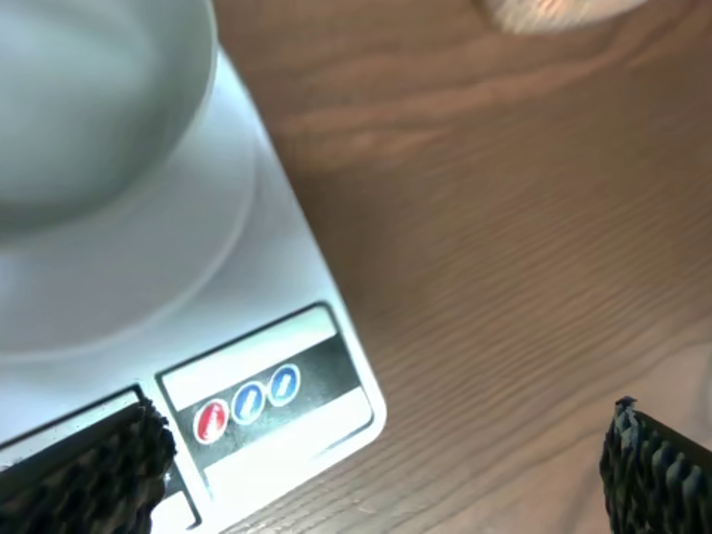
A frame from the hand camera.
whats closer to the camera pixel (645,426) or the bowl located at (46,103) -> Pixel (645,426)
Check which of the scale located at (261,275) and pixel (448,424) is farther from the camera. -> Pixel (448,424)
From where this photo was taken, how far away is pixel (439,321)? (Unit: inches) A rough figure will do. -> 9in
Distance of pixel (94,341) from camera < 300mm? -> Yes
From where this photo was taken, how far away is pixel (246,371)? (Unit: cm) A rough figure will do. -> 18cm
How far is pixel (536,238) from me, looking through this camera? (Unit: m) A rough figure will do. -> 0.25m
